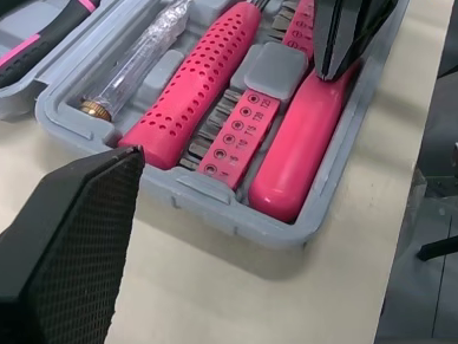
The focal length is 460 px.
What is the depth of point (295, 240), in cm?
15.8
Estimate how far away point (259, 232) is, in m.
0.16
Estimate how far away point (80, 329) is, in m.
0.07
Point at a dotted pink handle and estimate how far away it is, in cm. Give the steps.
Pixel: (164, 131)
Edge pixels: (179, 69), (216, 98)
Apparent size = √((216 - 179)² + (98 - 69)²) = 47 px
Real size ≈ 2.0 cm
Depth = focal length · real size / apparent size = 460 · 2.0 / 47 = 19.6 cm
